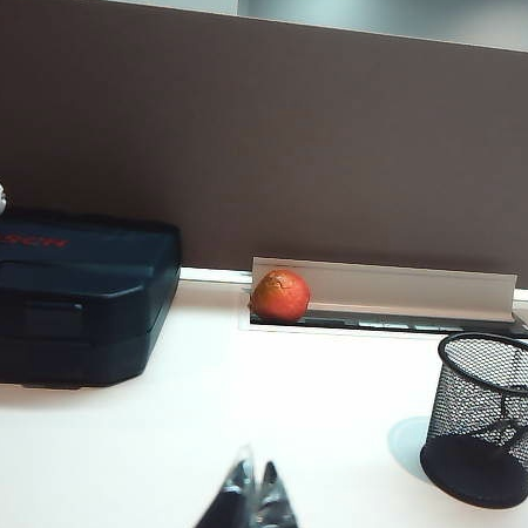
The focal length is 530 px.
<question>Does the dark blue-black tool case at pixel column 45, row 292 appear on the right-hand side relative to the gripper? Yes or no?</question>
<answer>no</answer>
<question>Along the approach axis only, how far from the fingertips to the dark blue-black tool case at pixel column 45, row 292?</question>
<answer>That'd be 0.310 m.</answer>
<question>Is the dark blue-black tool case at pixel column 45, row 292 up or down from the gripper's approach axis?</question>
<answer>Move down.</answer>
